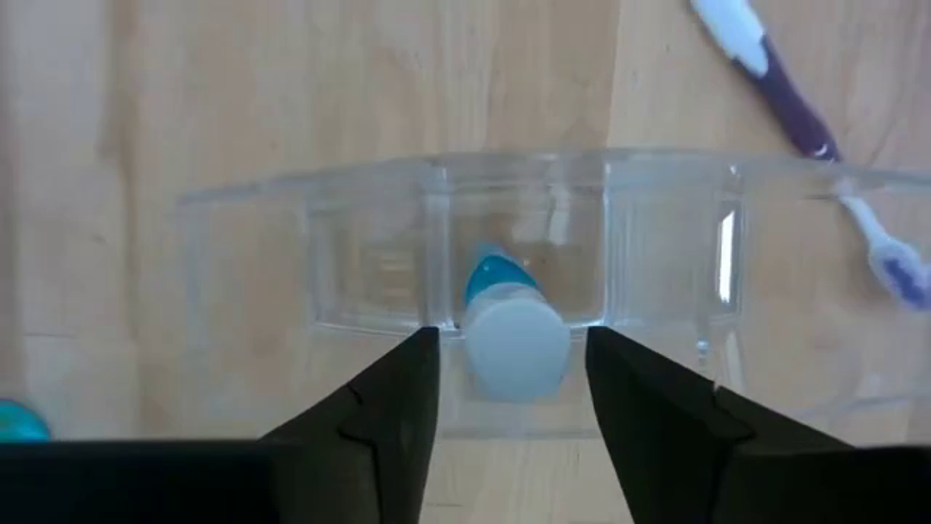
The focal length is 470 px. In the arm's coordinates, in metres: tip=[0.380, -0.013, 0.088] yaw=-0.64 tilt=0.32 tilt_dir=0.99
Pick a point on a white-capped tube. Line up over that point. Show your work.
White-capped tube: at (512, 338)
Going straight down, the gripper lands at: (513, 343)
Error right in the image ≈ -0.001 m
Error up in the image ≈ 0.003 m
Image right, in the arm's axes = (cos(yaw), sin(yaw)) = (cos(-0.64), sin(-0.64)) = (0.802, -0.597)
Image up, in the arm's axes = (-sin(yaw), cos(yaw)) = (0.597, 0.802)
Move = error right × image right + error up × image up = -0.001 × (0.802, -0.597) + 0.003 × (0.597, 0.802) = (0.001, 0.003) m
Goal = tip + move = (0.380, -0.013) + (0.001, 0.003) = (0.381, -0.010) m
Distance to move = √(0.001² + 0.003²) = 0.003 m
Lined up to begin with (within 0.02 m)? 0.003 < 0.02, so yes
